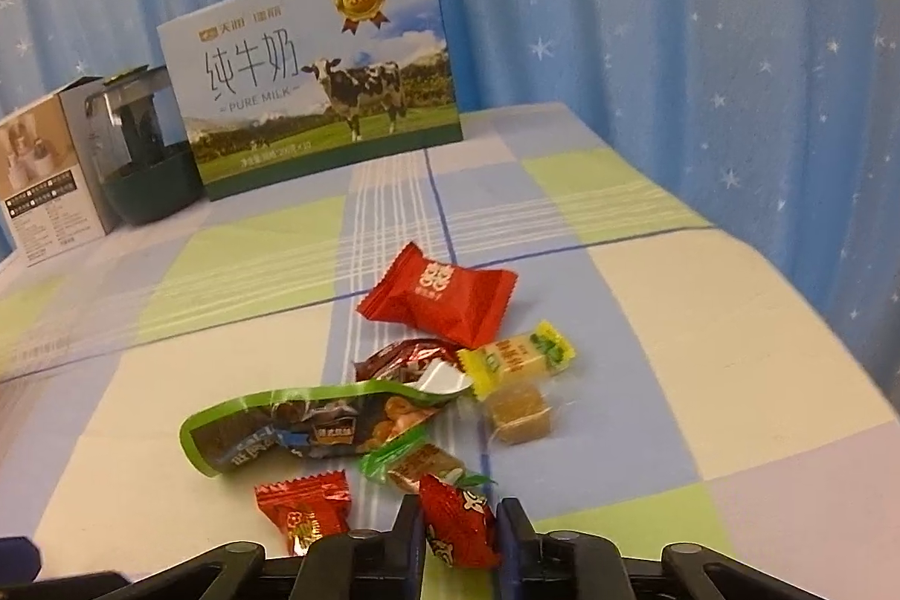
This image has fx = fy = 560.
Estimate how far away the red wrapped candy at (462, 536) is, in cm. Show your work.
Physical size ≈ 2.2 cm
Edges: (449, 484), (471, 569)
Size in the image = sqrt((471 - 449)^2 + (569 - 484)^2) = 88 px
Depth = focal length * physical size / size in the image = 560 * 2.2 / 88 = 14.0 cm
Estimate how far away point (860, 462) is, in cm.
17.1
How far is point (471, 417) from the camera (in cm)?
22.7
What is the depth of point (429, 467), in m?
0.19
